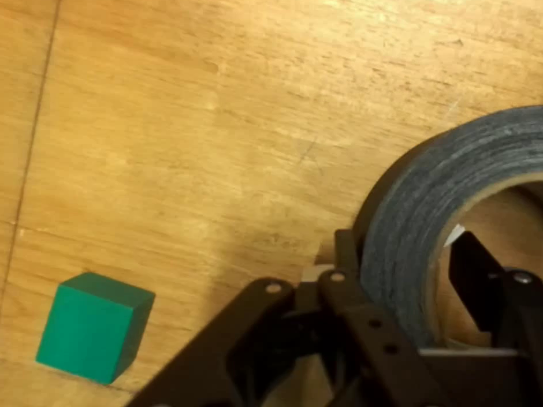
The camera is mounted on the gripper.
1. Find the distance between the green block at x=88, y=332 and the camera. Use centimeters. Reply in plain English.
Approximately 16.6 centimeters.
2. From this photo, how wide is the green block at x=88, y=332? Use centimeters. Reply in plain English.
Approximately 3.6 centimeters.
